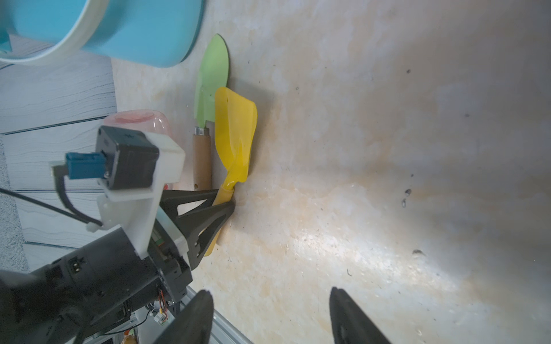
Input: How far left/right, up/down and in/out from the fingertips is the green trowel?
Output: 6.8cm to the left, 10.3cm up and 19.6cm forward
Input: The light-blue bucket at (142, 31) — how much sideways and how much up or down to line up?
Output: 13.8cm to the left and 13.0cm up
Input: how far is the light-blue bucket in front of gripper along the direction its pointing
Output: 18.4cm
